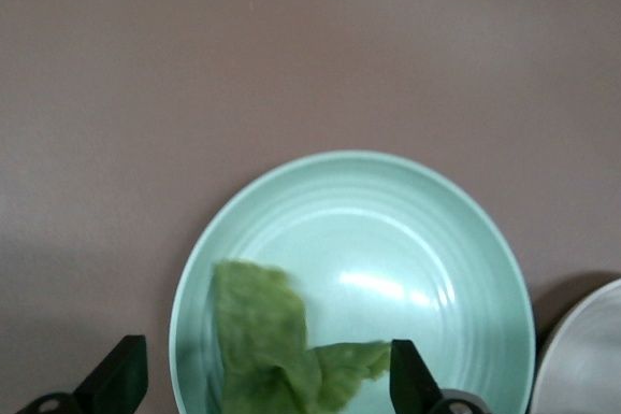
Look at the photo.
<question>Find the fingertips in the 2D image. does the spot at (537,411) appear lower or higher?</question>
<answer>lower</answer>
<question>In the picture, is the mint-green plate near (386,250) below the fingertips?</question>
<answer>no</answer>
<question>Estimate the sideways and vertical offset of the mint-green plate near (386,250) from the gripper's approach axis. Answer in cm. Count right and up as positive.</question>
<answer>[6.4, 2.6]</answer>
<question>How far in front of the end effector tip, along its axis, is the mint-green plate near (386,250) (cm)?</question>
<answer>8.6</answer>
